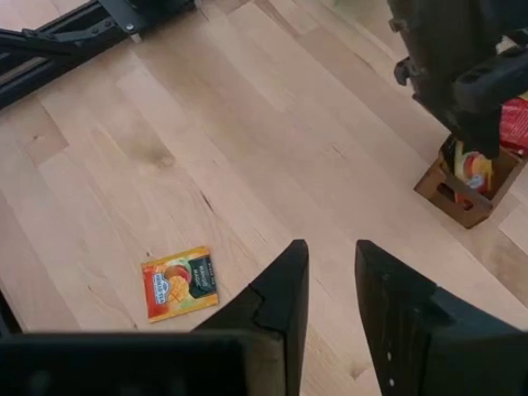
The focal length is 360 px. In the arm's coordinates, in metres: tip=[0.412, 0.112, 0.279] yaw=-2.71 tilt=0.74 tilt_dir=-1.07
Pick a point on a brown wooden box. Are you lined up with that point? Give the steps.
Brown wooden box: pixel (439, 185)
Where the gripper would land if it went straight down: (331, 315)
Gap right in the picture ≈ 0.121 m
Gap up in the picture ≈ 0.135 m
Picture right, in the arm's axes = (cos(yaw), sin(yaw)) = (cos(-2.71), sin(-2.71)) = (-0.908, -0.418)
Picture up, in the arm's axes = (-sin(yaw), cos(yaw)) = (0.418, -0.908)
Move = gap right × picture right + gap up × picture up = 0.121 × (-0.908, -0.418) + 0.135 × (0.418, -0.908) = (-0.053, -0.173) m
Goal = tip + move = (0.412, 0.112) + (-0.053, -0.173) = (0.359, -0.061) m
Length of the move = √((-0.053)² + (-0.173)²) = 0.181 m
Lined up (within 0.02 m)? 0.181 ≥ 0.02, so no
